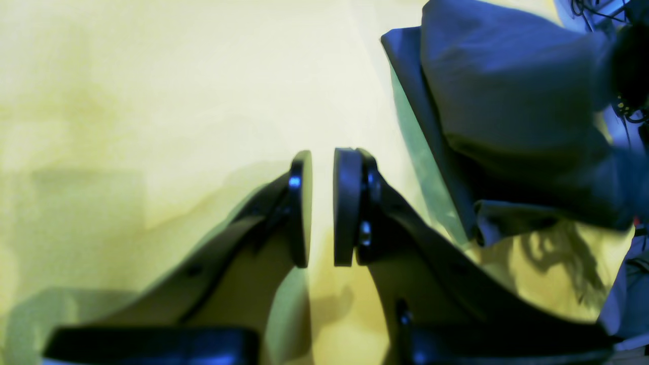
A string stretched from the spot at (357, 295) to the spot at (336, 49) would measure 6.1 in.
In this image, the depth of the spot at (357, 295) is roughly 5.7 in.
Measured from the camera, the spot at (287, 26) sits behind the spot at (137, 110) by 2.1 in.
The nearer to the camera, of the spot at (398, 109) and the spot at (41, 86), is the spot at (41, 86).
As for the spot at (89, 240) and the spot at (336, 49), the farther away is the spot at (336, 49).
